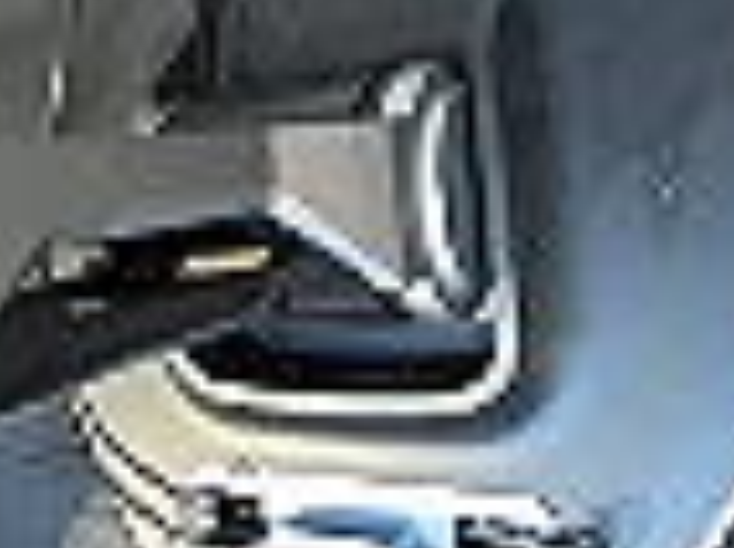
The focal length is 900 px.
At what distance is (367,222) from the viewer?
37.8 centimetres

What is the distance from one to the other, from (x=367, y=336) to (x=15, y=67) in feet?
1.069

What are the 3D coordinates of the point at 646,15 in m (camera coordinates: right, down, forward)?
(0.132, -0.124, 0.445)

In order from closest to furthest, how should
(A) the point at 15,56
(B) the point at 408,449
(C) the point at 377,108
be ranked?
(C) the point at 377,108
(B) the point at 408,449
(A) the point at 15,56

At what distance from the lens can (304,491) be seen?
1.757ft

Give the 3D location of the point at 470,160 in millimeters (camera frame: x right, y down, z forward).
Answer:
(48, -54, 438)

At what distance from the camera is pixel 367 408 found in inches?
19.24

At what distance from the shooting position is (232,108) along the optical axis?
470 mm

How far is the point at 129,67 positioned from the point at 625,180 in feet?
1.056

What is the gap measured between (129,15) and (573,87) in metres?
0.296

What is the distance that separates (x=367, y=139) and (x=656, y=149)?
0.503 feet

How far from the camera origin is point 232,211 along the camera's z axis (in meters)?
0.317

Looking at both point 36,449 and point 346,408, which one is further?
point 36,449

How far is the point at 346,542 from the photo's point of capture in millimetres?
502

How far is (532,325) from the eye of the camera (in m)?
0.475

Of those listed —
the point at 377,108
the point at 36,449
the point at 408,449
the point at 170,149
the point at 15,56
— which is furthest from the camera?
the point at 36,449

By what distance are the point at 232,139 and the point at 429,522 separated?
0.907 ft

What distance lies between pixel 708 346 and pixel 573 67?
14.7 centimetres

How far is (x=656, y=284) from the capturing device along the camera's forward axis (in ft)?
1.476

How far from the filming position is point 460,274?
42.6 cm

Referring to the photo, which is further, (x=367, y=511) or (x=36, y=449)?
(x=36, y=449)

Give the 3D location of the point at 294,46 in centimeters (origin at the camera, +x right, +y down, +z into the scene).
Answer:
(-4.5, -14.1, 55.3)
